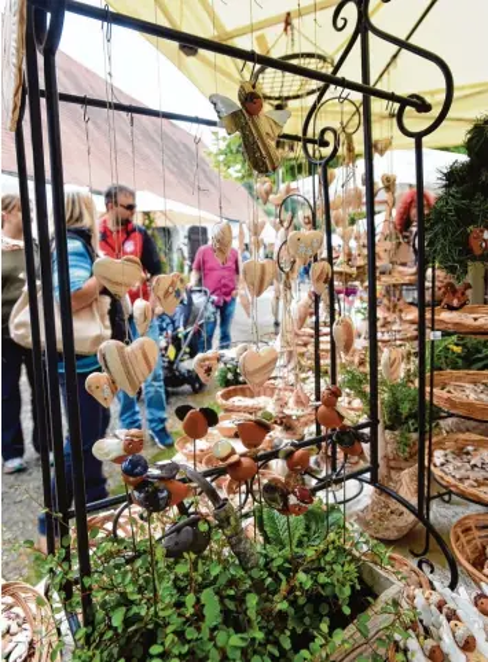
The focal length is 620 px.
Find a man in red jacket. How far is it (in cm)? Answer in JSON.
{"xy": [149, 258], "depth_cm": 379.8}
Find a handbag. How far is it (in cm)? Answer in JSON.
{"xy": [81, 324], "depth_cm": 266.8}
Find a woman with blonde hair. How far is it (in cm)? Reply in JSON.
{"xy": [83, 364], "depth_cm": 283.3}
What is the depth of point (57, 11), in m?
1.420
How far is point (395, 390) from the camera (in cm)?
287.0
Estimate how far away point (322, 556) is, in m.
1.715
